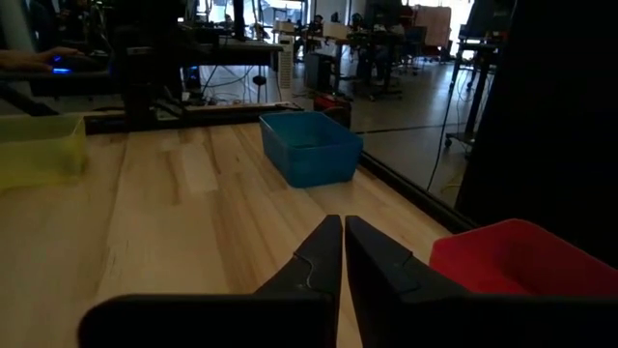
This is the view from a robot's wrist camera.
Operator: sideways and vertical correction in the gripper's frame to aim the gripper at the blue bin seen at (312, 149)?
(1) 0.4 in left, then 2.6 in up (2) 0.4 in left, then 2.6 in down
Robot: 2
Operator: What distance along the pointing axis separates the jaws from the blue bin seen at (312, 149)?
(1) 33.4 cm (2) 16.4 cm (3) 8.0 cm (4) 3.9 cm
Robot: 1
